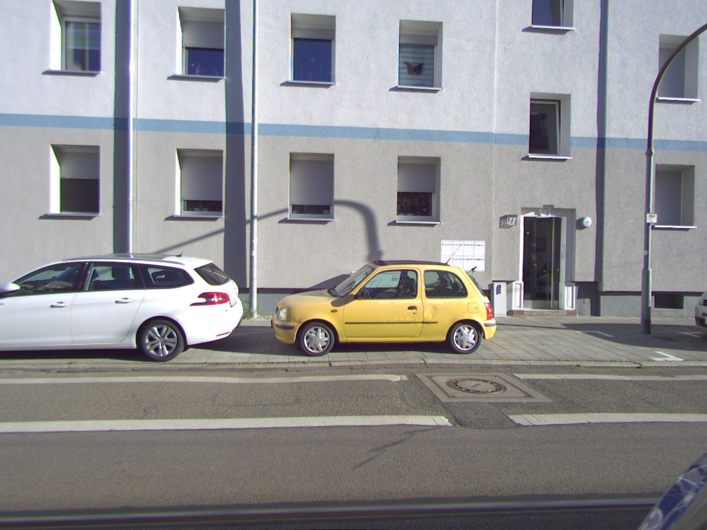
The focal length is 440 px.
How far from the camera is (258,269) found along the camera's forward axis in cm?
996

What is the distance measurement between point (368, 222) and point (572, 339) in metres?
4.74

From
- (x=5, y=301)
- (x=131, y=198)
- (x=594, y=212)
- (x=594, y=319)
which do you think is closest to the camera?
(x=5, y=301)

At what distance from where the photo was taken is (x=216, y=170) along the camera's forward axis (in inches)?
400

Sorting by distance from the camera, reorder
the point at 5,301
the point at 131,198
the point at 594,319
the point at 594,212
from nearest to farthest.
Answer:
the point at 5,301 → the point at 131,198 → the point at 594,319 → the point at 594,212

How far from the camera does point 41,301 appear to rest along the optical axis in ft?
19.9

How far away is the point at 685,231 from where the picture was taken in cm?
1100

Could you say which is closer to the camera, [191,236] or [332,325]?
[332,325]

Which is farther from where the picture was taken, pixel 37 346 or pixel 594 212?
pixel 594 212

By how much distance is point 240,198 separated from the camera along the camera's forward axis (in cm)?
985

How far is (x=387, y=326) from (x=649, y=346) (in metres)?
4.63

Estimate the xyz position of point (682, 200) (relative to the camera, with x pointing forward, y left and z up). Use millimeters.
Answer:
(11388, -8347, 1589)

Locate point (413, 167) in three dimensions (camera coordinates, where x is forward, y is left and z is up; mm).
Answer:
(10633, -1441, 2273)

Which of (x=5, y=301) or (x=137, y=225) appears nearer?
(x=5, y=301)

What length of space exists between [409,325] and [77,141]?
8179 mm

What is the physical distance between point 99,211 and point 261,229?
3640 mm

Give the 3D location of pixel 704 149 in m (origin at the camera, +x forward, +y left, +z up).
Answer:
(11.04, -8.61, 2.73)

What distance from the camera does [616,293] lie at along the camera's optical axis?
36.0 feet

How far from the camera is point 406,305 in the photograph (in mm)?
6833

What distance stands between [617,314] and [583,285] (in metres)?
1.02

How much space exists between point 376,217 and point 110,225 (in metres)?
5.96

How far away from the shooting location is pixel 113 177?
9.53 metres

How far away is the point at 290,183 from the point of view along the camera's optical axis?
1032 cm
